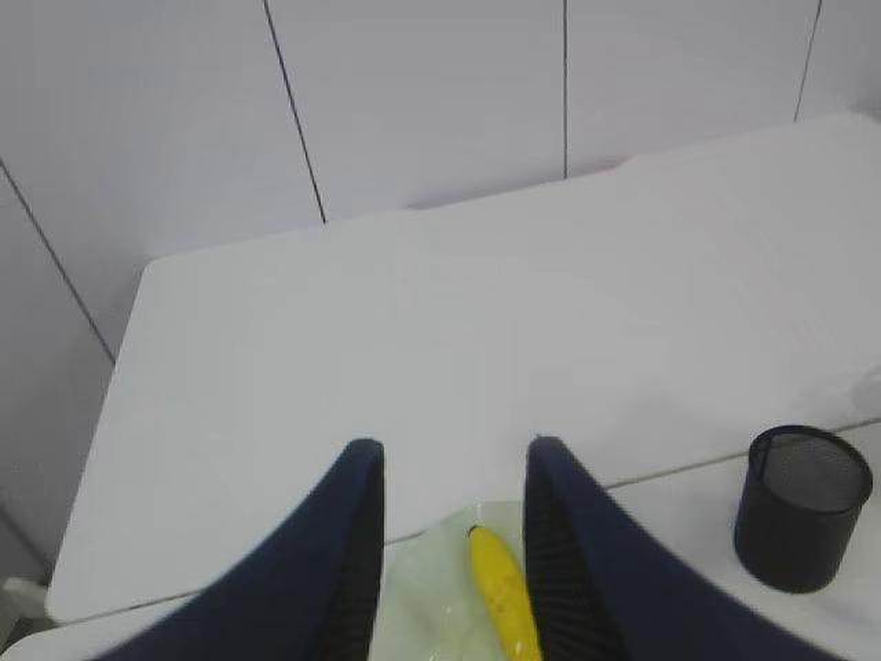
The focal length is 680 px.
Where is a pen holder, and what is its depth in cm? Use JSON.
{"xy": [804, 508], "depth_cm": 47.3}
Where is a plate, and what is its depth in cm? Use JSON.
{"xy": [442, 587], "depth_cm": 54.4}
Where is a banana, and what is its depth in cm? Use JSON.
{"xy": [503, 592], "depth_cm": 51.6}
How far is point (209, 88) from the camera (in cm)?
92.7
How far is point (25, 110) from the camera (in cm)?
89.8
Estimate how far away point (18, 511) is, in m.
1.315
